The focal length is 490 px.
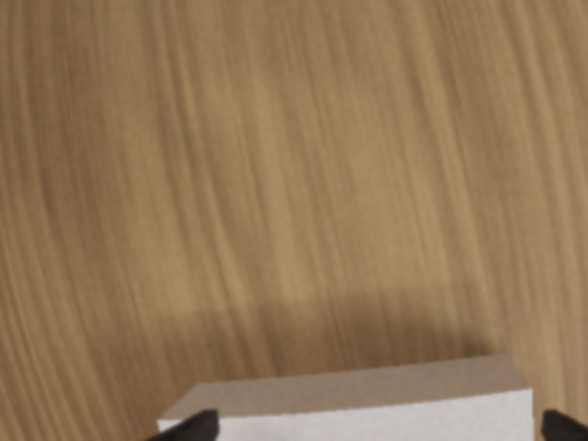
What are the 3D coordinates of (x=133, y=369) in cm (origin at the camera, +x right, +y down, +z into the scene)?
(-8.1, 7.0, 22.7)

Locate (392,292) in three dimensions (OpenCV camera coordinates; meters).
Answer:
(0.041, 0.030, 0.198)

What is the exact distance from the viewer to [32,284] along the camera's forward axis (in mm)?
240

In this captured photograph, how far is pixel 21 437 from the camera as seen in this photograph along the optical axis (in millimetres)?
250

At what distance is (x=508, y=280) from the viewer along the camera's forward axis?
0.187m

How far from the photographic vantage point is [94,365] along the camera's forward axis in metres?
0.233

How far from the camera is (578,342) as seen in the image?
0.593ft

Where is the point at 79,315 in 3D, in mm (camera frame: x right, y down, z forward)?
(-111, 45, 233)

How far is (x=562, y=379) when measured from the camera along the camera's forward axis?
183 mm

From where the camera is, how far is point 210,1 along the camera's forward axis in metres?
0.212

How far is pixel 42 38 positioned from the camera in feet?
0.769

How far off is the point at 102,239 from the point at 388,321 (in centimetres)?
14.0

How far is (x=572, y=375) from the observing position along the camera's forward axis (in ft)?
0.595
